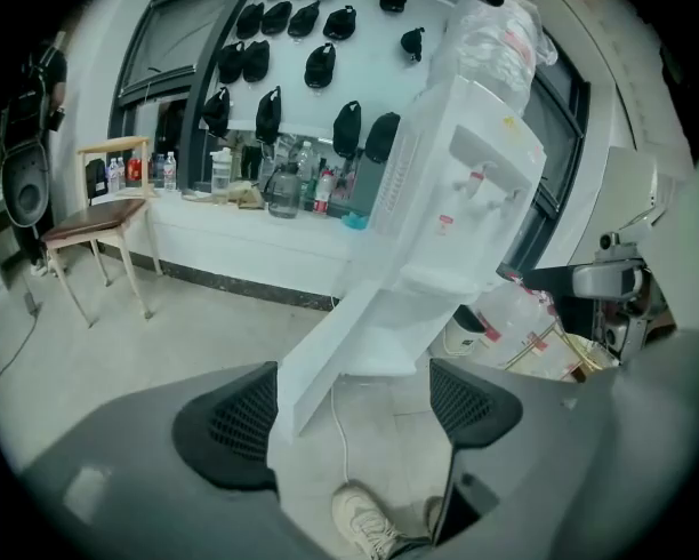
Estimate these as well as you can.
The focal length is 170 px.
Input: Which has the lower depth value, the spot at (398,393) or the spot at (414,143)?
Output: The spot at (414,143)
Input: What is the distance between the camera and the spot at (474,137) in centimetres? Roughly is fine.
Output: 21 cm
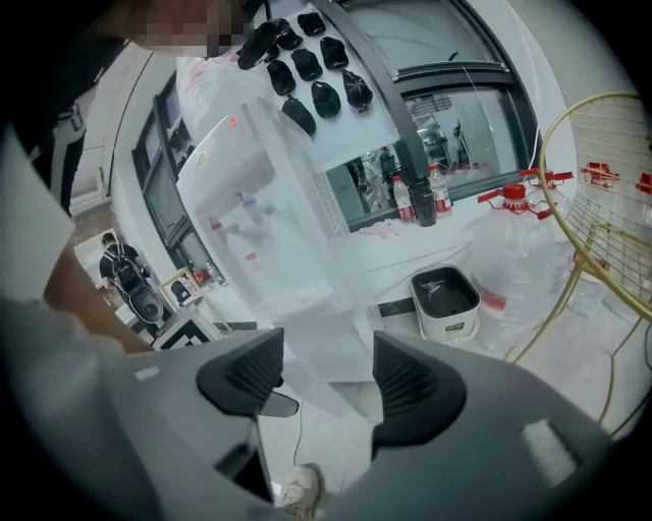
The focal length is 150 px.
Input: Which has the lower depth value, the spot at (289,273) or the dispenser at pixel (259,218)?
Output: The dispenser at pixel (259,218)
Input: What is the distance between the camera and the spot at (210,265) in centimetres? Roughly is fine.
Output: 125 cm
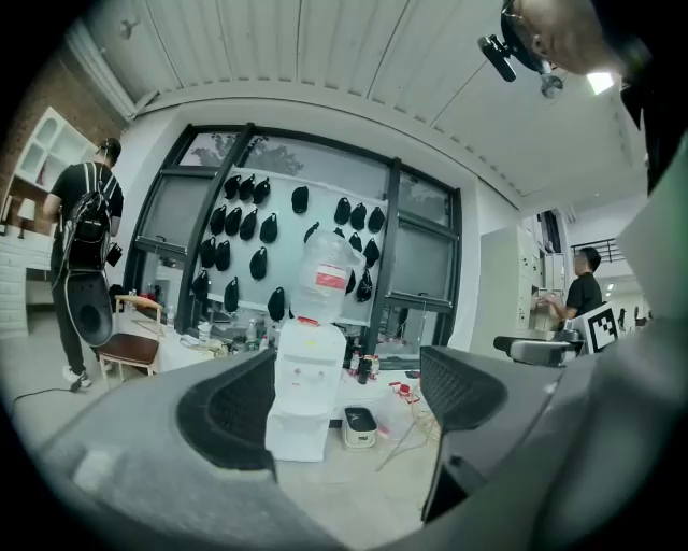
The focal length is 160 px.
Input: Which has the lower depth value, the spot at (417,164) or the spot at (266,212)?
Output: The spot at (266,212)
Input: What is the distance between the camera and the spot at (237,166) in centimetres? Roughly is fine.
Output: 131 cm
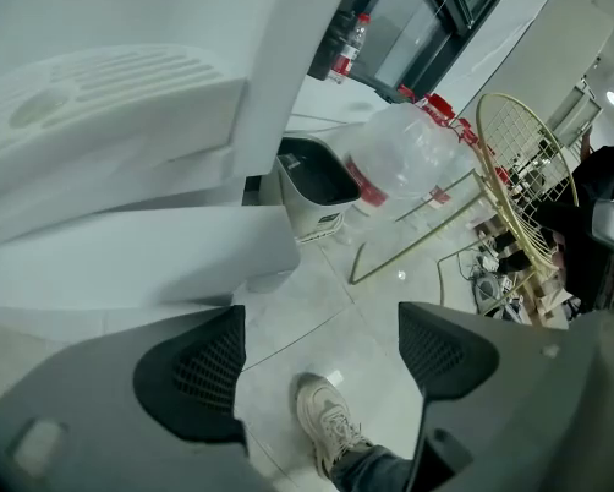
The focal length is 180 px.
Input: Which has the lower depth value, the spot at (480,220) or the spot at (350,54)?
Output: The spot at (350,54)
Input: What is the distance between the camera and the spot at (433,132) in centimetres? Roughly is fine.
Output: 32 cm
